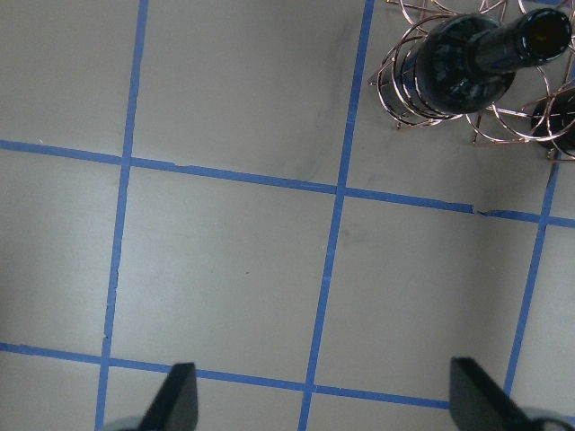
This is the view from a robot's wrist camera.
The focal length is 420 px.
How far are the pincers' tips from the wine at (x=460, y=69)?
approx 9.1 in

